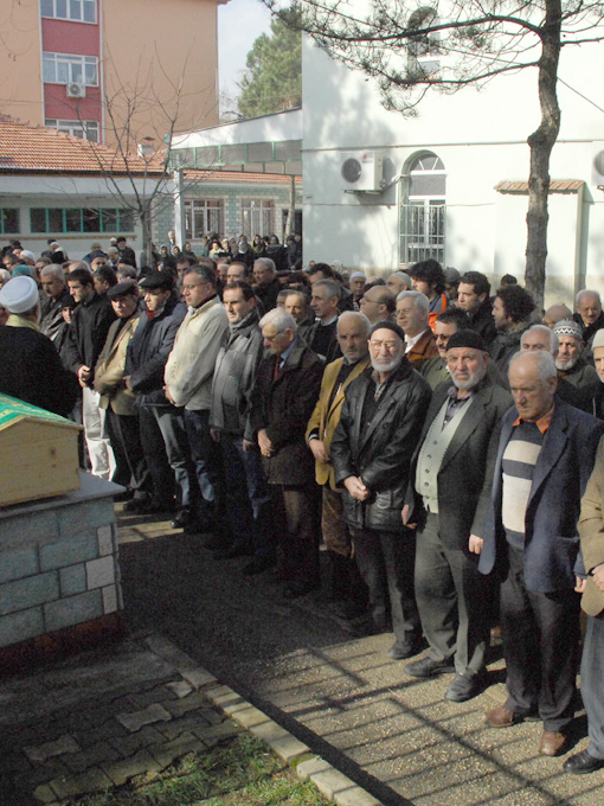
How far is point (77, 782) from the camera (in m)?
4.086
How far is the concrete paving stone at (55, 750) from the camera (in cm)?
435.5
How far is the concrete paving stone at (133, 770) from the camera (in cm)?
421.1
